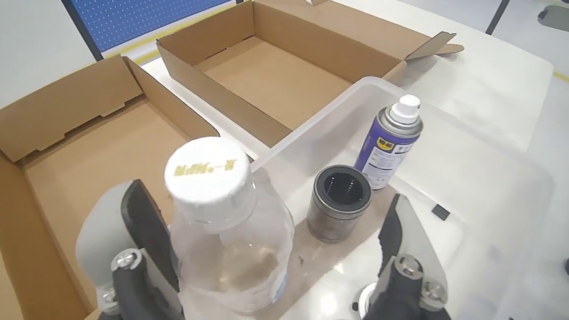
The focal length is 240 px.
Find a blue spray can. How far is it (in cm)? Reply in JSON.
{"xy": [388, 143], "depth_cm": 22.0}
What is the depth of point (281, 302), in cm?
22.6
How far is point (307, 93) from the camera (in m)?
0.39
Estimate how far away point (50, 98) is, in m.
0.31
